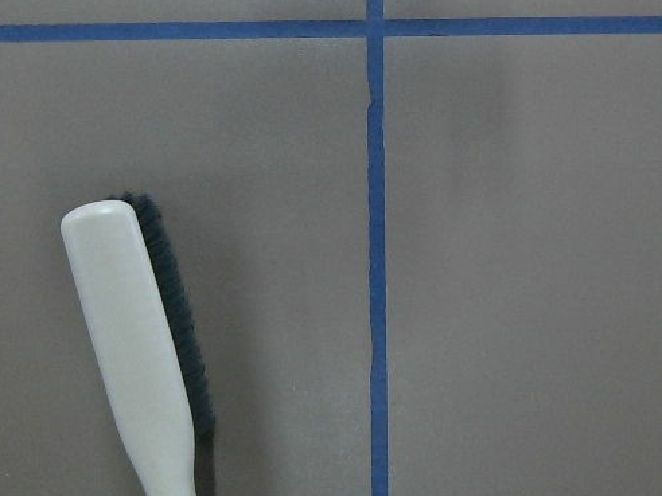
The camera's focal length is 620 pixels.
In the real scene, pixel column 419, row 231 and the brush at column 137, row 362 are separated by 0.174 m, point to point.
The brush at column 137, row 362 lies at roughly 0.335 m from the camera.
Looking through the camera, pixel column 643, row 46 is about 0.358 m away.
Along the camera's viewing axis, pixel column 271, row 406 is 0.380 m out.
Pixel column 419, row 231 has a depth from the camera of 0.370 m.
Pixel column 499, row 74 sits 0.361 m from the camera.
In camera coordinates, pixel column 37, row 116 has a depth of 0.369 m.
